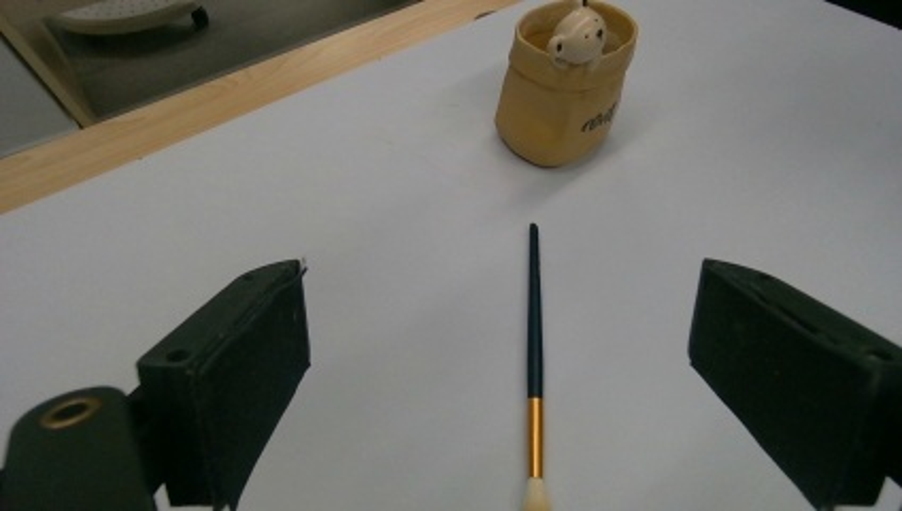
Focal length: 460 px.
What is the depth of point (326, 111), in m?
0.357
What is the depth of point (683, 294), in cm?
25.7
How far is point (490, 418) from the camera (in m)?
0.220
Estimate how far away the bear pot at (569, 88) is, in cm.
28.8
